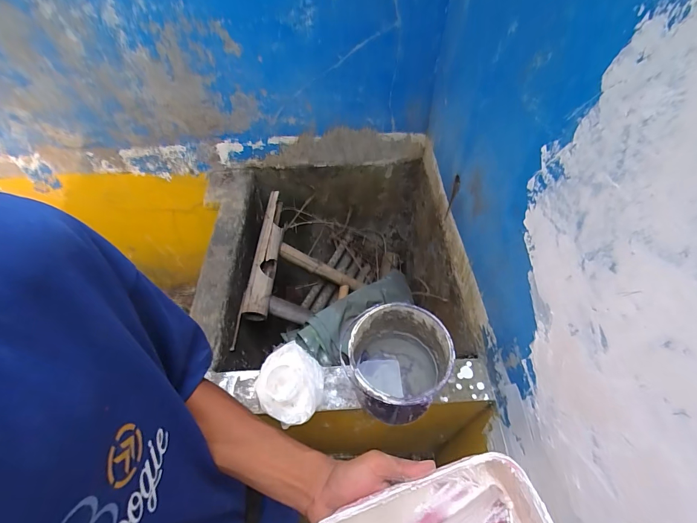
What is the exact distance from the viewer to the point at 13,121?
41.51 inches

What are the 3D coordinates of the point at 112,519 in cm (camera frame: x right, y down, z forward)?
(-15.9, 17.3, 22.9)

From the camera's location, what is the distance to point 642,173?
13.30 inches

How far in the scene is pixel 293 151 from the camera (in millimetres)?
1162

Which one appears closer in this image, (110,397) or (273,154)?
(110,397)

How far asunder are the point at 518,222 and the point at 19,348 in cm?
63.3

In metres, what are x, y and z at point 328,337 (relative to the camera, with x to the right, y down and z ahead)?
(-0.063, 0.235, 1.055)

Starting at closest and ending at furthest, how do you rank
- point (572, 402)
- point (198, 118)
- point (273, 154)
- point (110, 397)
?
point (110, 397)
point (572, 402)
point (198, 118)
point (273, 154)

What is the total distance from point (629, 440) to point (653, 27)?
41.9 centimetres

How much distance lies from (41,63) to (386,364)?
1.216 metres

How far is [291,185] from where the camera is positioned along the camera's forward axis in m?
1.279

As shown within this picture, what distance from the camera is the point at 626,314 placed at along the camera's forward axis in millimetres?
365

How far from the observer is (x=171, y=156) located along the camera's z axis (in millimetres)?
1164

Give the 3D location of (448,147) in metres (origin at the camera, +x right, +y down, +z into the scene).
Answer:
(0.288, -0.328, 0.981)

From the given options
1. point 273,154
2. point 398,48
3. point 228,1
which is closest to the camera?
point 228,1

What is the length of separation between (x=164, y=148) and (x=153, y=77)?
237 mm

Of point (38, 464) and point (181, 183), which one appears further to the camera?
point (181, 183)

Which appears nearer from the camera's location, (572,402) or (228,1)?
(572,402)

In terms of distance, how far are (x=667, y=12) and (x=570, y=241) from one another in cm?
24.6

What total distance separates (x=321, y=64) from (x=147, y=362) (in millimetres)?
922

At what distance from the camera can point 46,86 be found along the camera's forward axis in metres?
0.979

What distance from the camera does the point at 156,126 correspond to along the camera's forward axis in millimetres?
1081

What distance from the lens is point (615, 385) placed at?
39.0 cm
